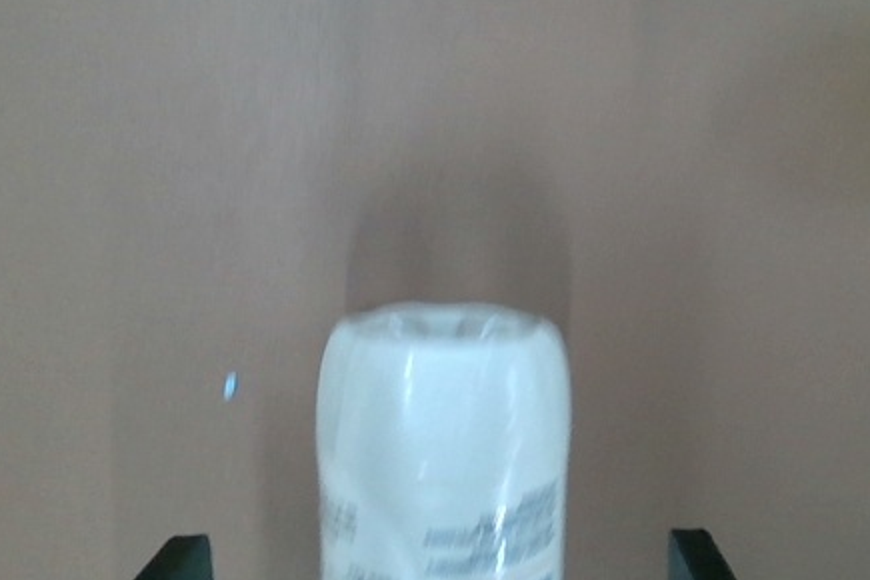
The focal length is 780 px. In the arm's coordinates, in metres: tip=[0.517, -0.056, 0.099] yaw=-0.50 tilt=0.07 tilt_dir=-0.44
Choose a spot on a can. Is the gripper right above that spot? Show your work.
Can: pixel (445, 401)
Going straight down, the gripper lands at: (438, 473)
Error right in the image ≈ 0.002 m
Error up in the image ≈ 0.018 m
Image right, in the arm's axes = (cos(yaw), sin(yaw)) = (cos(-0.50), sin(-0.50)) = (0.878, -0.479)
Image up, in the arm's axes = (-sin(yaw), cos(yaw)) = (0.479, 0.878)
Move = error right · image right + error up · image up = 0.002 · (0.878, -0.479) + 0.018 · (0.479, 0.878) = (0.010, 0.015) m
Target = tip + move = (0.517, -0.056) + (0.010, 0.015) = (0.527, -0.041) m
Length of the move = √(0.010² + 0.015²) = 0.018 m
Lined up (within 0.02 m)? 0.018 < 0.02, so yes
